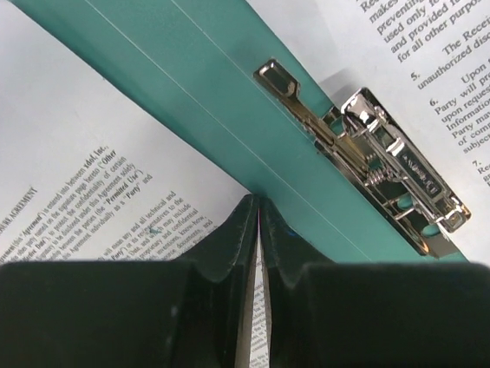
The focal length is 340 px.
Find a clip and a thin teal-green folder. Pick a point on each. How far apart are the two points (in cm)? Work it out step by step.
Clip: pixel (369, 148), depth ≈ 12.5 cm
Thin teal-green folder: pixel (153, 18), depth ≈ 11.2 cm
Gap across the image ≈ 8.7 cm
Depth gap = 12.5 - 11.2 = 1.3 cm
Distance = sqrt(gap across the image^2 + depth gap^2) = sqrt(8.7^2 + 1.3^2) = 8.8 cm
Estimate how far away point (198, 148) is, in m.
0.136
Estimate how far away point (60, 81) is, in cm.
12.5
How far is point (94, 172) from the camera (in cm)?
14.5
